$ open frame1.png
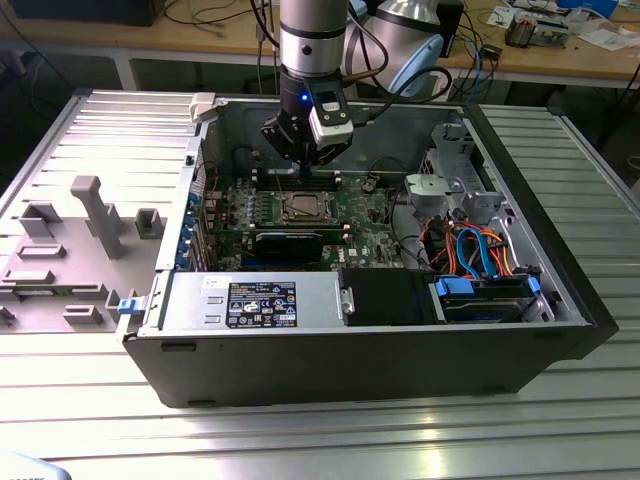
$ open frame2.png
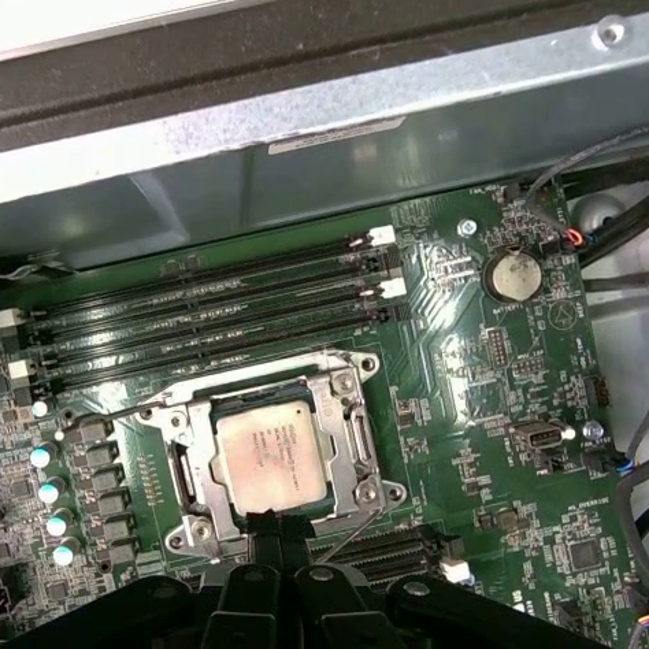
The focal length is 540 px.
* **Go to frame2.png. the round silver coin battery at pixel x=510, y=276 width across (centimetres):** 2.4
